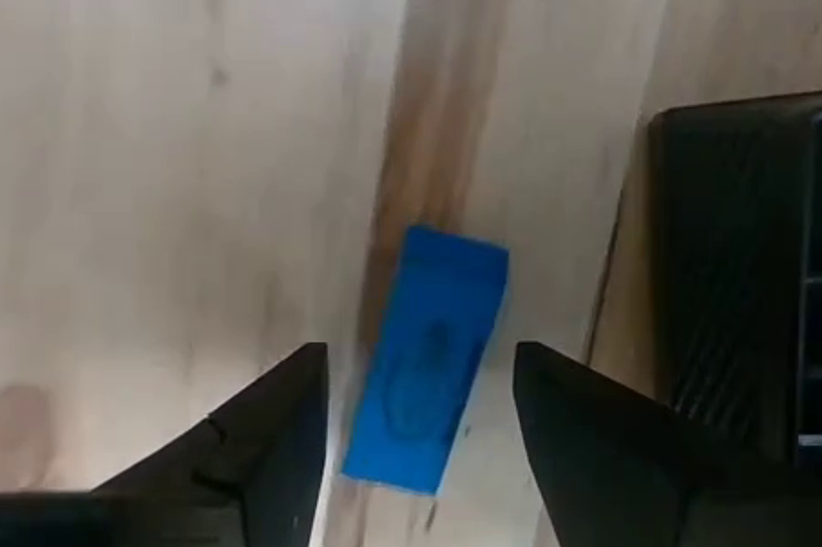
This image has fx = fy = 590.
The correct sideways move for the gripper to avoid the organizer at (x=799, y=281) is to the left.
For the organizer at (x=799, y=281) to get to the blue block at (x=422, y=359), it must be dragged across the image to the left.
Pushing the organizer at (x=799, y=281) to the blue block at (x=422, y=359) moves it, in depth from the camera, farther
